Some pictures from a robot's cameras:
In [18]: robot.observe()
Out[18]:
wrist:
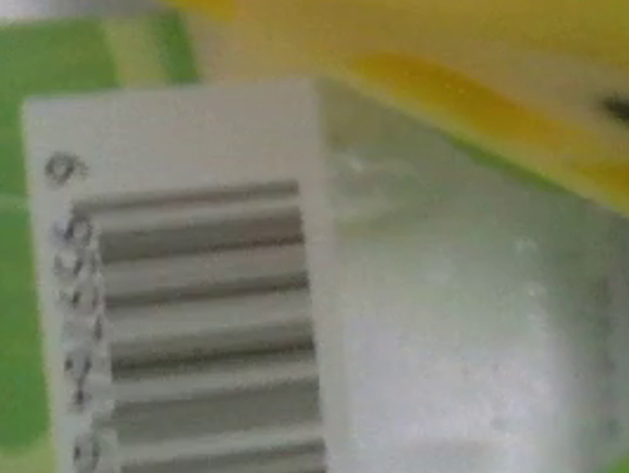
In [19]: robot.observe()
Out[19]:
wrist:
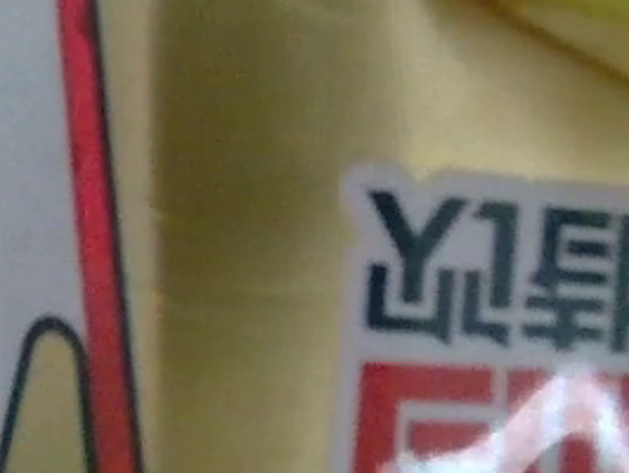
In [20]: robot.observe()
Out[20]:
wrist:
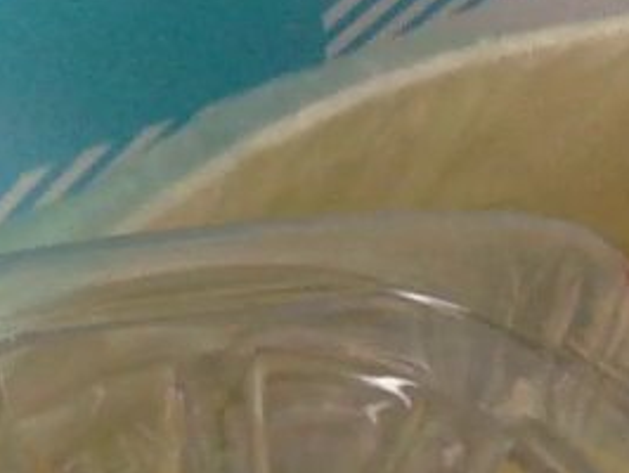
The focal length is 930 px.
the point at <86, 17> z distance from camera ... 13 centimetres
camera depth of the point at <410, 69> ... 13 centimetres
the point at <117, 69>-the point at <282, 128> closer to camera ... the point at <282, 128>
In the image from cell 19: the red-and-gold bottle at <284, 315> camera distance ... 5 centimetres
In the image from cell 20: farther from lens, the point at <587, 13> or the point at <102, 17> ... the point at <587, 13>
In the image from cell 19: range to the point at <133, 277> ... 5 centimetres
